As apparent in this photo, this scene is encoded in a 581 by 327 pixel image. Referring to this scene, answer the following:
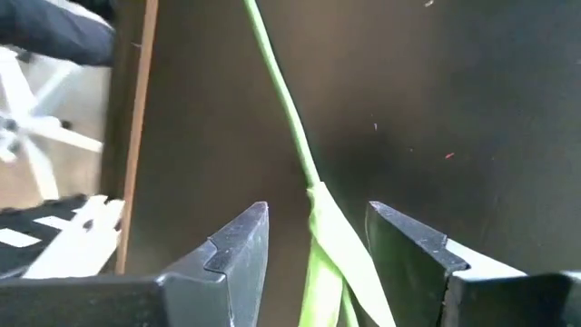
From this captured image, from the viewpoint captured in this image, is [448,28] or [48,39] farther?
[48,39]

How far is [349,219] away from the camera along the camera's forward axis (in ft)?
0.46

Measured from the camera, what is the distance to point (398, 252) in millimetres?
80

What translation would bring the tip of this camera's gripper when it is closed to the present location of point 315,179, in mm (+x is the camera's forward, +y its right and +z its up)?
(27, -1, 11)

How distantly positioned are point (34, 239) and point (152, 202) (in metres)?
0.21

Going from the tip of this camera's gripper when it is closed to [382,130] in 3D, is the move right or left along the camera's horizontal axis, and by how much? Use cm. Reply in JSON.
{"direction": "right", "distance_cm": 2.8}

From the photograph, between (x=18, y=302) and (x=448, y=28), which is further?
(x=448, y=28)

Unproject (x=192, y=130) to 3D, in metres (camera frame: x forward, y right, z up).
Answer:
(0.152, -0.053, 0.017)

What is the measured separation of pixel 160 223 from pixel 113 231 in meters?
0.03

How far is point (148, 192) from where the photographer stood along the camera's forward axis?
0.528 ft

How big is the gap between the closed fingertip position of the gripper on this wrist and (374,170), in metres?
0.04

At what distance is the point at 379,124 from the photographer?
13.2 cm

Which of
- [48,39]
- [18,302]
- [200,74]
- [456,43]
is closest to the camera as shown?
[18,302]

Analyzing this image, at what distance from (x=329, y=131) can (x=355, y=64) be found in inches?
1.24

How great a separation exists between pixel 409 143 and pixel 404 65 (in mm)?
33

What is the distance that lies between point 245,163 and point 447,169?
9.3 cm

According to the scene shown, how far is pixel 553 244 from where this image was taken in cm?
12.1

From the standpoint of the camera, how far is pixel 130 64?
0.16 metres

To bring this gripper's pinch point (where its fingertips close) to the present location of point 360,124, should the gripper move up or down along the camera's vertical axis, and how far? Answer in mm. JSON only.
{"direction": "up", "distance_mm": 36}

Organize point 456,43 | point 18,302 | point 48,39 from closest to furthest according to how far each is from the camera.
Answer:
1. point 18,302
2. point 456,43
3. point 48,39

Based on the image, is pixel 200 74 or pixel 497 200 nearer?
pixel 497 200

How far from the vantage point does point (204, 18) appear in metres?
0.14

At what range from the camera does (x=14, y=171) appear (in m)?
1.07

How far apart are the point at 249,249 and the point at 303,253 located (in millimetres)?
78

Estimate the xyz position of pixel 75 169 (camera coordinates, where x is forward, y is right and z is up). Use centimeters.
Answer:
(107.7, -81.3, -2.0)

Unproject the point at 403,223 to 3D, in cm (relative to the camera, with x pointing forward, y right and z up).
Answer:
(8.4, 3.1, -1.7)

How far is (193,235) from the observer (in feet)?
0.52
